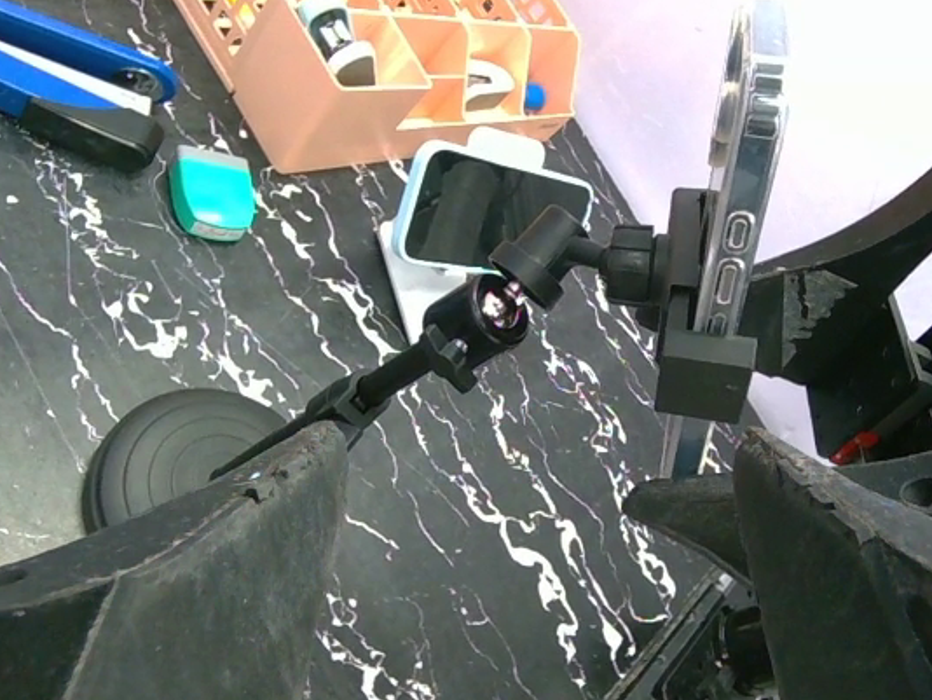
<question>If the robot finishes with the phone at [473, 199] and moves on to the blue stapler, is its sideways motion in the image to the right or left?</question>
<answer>left</answer>
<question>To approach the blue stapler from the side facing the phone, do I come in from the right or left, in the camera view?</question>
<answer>right</answer>
